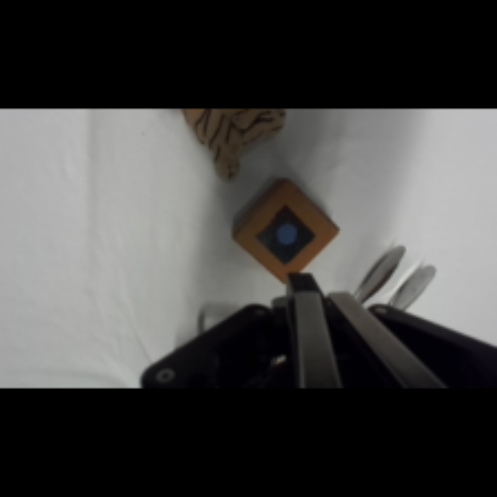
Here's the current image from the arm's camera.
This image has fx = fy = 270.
Query: How wide do my fingers need to spread to hold the block at (285, 229)? (Unit: m) Just the number.
Result: 0.090
